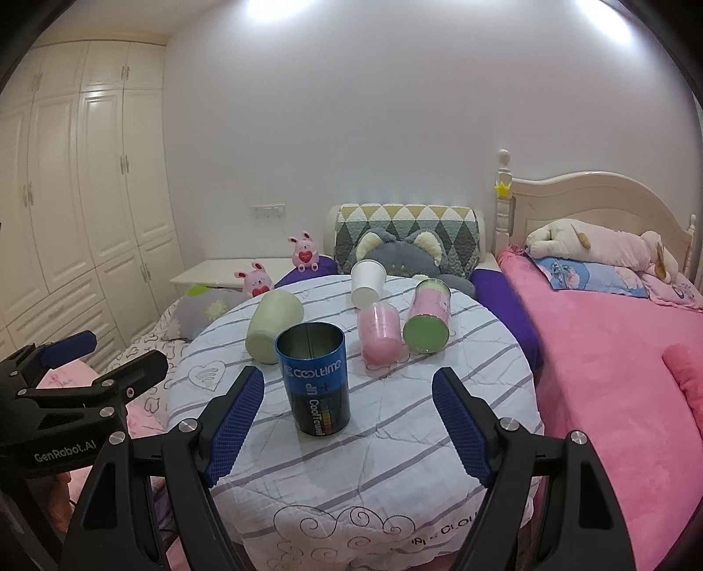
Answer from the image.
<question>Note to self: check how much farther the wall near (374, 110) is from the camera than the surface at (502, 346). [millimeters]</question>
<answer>approx. 702 mm</answer>
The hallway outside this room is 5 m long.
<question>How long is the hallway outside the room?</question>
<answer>5 m long</answer>
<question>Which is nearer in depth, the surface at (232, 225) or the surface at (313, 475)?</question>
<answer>the surface at (313, 475)</answer>
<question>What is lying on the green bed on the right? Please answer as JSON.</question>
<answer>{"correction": "the bed on the right is pink, not green", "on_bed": ["plush toy", "blue pillow", "pink cushion"]}</answer>
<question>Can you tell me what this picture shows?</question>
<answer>An open gripper faces a round, cloth-covered table with several cups and cans on it, in a bedroom with a pink bed, plush toys and tall white cabinets.</answer>
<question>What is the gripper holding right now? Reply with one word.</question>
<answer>Nothing</answer>
